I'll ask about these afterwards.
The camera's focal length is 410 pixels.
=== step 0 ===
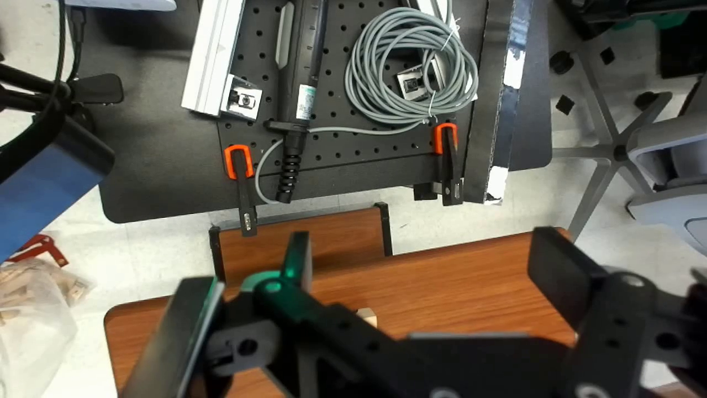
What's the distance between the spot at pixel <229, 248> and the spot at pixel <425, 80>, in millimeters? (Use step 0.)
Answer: approximately 845 mm
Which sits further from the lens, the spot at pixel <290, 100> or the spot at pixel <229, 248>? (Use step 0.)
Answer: the spot at pixel <229, 248>
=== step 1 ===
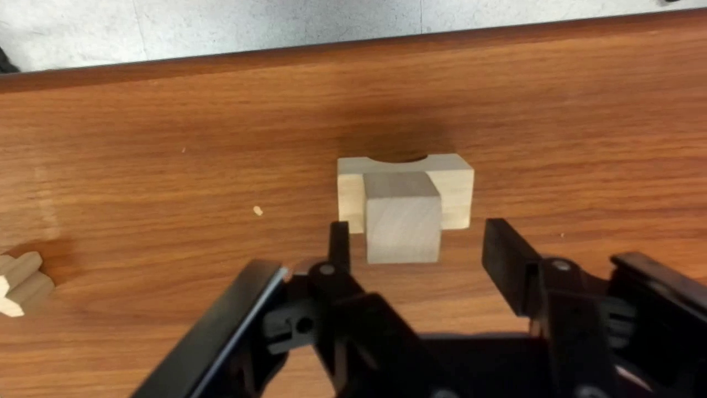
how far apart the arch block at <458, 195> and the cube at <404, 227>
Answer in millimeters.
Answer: approximately 42 mm
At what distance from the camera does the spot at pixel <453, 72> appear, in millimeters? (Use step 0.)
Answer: approximately 498 mm
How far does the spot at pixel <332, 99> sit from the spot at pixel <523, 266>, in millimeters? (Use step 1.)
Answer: approximately 115 mm
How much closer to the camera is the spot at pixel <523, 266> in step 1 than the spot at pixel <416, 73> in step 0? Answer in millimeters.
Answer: 371 mm
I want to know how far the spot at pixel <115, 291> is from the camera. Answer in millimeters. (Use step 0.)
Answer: approximately 1180 mm
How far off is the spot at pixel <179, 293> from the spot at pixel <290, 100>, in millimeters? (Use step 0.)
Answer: approximately 375 mm
